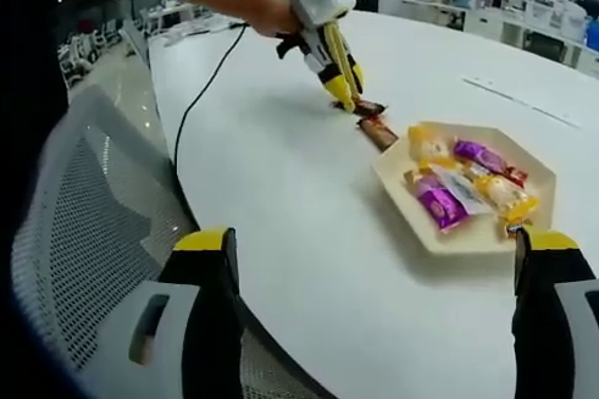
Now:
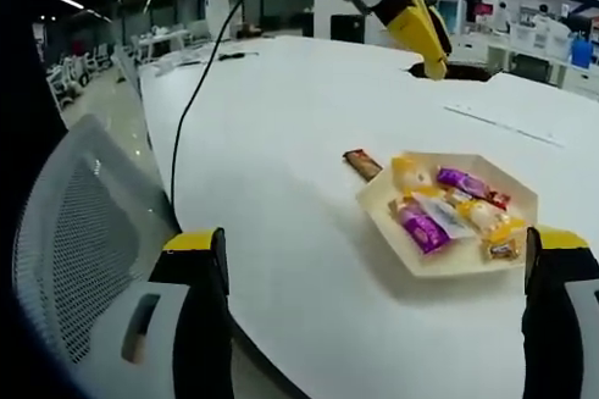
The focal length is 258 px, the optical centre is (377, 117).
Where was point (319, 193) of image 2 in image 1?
[332, 161]
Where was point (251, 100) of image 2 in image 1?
[263, 67]
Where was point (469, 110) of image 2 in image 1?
[485, 83]
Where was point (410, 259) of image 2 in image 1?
[426, 234]
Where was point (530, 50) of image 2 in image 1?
[545, 29]
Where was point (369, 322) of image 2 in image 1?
[381, 300]
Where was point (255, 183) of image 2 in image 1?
[266, 151]
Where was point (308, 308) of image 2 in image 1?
[318, 284]
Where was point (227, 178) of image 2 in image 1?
[237, 146]
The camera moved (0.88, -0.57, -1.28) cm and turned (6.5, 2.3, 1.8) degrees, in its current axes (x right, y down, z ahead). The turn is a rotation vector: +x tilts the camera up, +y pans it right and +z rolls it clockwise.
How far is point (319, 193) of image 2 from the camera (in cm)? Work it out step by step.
Same point in image 1: (332, 161)
Lens distortion: small
With the camera's turn undone = (332, 161) rotated by (-6.5, -2.3, -1.8) degrees = (322, 194)
Disparity in x = 322 - 319 = 3 px, too small to triangulate
Depth ~ 31.0 cm
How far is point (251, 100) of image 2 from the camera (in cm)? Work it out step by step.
Same point in image 1: (263, 67)
Lens distortion: too large to triangulate
Depth ~ 59.5 cm
